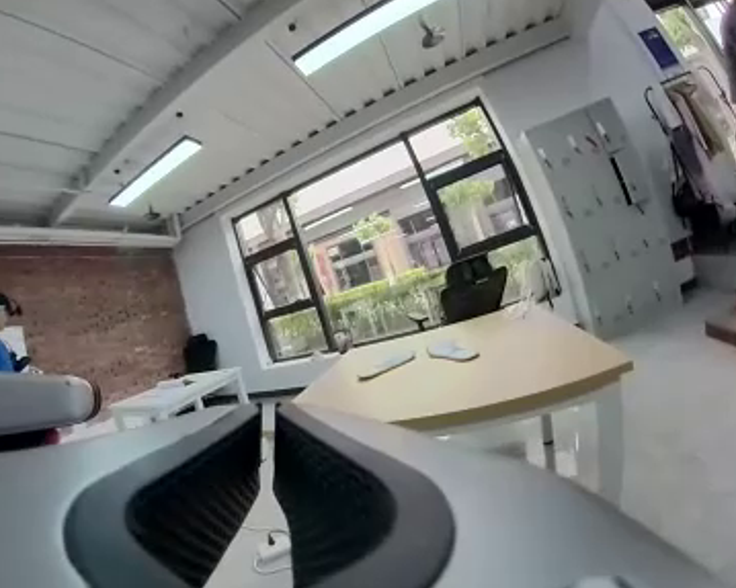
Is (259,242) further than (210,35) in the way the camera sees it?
Yes

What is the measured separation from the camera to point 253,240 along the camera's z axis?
153.57 inches

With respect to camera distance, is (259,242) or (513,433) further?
(259,242)

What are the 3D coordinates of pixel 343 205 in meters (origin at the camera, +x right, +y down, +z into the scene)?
(-0.267, -1.054, 3.622)

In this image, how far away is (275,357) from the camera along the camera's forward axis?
3.984 m

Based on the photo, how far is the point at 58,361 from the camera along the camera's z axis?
81.42 inches

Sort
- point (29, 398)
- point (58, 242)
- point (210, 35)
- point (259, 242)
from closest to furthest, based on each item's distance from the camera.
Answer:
1. point (29, 398)
2. point (210, 35)
3. point (58, 242)
4. point (259, 242)

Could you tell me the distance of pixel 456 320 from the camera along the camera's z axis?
208.1cm

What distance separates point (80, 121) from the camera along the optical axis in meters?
1.353

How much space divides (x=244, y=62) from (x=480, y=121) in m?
2.516

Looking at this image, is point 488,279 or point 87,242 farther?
point 87,242

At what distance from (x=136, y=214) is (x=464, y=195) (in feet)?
13.180

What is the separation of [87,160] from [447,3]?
3.296 metres

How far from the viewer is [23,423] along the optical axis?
7.0cm

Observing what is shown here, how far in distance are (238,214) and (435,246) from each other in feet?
8.368

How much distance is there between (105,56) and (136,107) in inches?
21.50

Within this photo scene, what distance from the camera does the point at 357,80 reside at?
2454 mm

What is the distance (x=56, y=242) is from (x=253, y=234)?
8.068ft

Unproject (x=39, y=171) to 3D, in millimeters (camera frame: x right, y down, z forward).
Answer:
(-2731, -1012, 1510)

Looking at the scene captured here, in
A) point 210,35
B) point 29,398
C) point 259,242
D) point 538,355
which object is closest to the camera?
point 29,398

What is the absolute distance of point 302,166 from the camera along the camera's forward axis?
3.317m

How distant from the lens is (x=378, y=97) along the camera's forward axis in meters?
2.848

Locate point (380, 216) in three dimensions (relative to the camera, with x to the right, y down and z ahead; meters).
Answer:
(0.162, -0.888, 3.543)
